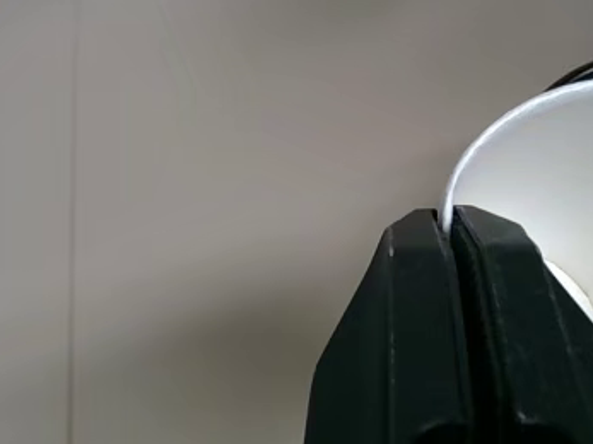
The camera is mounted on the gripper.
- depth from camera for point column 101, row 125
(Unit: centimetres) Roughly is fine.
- Roughly 46 cm from the viewpoint.
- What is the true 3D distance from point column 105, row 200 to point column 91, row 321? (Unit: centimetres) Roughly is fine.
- About 8 cm, straight-line.
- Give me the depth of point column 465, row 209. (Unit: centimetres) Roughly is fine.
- 9 cm.
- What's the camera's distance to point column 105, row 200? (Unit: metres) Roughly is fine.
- Roughly 0.43 m from the viewpoint.
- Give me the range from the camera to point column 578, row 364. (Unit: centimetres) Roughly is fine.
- Point column 578, row 364 sits about 6 cm away.
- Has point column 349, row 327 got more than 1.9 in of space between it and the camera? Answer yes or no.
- yes
